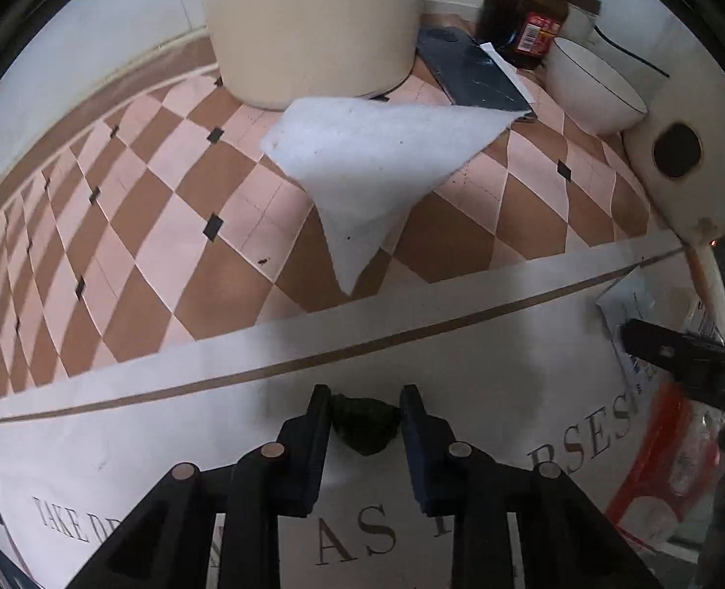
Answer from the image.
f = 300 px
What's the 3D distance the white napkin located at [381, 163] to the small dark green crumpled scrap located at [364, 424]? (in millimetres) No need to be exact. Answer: 134
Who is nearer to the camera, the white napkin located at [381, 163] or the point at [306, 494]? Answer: point at [306, 494]
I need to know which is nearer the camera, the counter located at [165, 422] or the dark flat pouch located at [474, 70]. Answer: counter
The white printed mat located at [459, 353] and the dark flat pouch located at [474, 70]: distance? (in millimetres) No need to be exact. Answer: 237
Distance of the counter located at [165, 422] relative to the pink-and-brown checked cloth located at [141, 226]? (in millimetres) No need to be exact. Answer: 118
